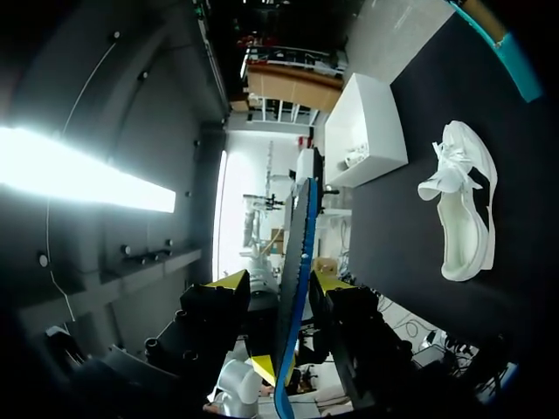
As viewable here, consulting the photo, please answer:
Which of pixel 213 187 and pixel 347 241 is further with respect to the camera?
pixel 213 187

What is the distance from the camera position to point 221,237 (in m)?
4.901

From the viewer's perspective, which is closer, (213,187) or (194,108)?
(194,108)

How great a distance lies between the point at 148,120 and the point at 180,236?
2.894 m

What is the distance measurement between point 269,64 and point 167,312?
5.690m

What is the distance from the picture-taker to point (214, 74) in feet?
10.885

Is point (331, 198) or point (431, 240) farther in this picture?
point (331, 198)

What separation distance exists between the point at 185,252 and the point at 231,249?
1315 millimetres

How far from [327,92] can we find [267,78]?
113.4 centimetres

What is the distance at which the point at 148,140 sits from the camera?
97.69 inches

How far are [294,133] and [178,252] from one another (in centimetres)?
447.4

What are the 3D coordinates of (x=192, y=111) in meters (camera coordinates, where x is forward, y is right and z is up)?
(3.863, -2.243, 2.407)

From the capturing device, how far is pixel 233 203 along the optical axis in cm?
496.4

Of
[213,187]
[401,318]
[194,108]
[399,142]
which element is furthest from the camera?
[213,187]

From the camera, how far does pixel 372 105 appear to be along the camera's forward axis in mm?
428

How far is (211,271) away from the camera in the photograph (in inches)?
185.49

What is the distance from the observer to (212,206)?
4.808 metres

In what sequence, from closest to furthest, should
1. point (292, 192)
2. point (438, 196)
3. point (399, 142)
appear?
point (438, 196), point (399, 142), point (292, 192)

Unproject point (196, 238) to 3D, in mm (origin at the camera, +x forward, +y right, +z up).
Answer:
(4695, -2352, -904)

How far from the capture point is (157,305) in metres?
2.866

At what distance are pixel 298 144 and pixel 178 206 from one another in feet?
12.244

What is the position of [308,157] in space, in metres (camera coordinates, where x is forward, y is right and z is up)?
(1.749, 0.270, 0.474)

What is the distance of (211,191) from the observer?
481.6cm
